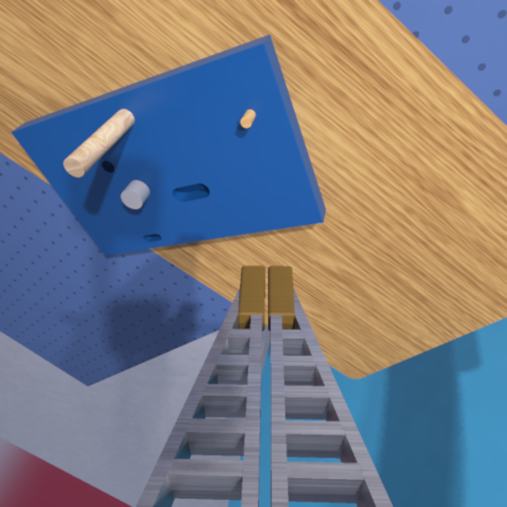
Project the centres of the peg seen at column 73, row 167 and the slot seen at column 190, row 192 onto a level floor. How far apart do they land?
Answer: Around 2.7 inches
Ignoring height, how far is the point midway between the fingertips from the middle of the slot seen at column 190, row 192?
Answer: Around 5.0 inches
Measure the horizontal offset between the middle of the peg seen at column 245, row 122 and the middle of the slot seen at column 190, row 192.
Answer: Around 3.3 inches
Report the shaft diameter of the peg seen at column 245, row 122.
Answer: Around 0.3 inches
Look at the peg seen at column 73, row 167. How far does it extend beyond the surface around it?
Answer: Around 2.6 inches
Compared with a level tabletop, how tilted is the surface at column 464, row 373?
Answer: Around 90°
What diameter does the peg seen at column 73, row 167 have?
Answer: Around 0.5 inches
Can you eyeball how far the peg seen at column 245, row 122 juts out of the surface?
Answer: Around 0.4 inches
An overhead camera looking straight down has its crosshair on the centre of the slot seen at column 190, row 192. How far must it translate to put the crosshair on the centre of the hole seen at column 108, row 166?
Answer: Around 2.7 inches
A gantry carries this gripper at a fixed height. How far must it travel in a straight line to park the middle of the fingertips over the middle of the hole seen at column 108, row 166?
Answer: Around 6.8 inches
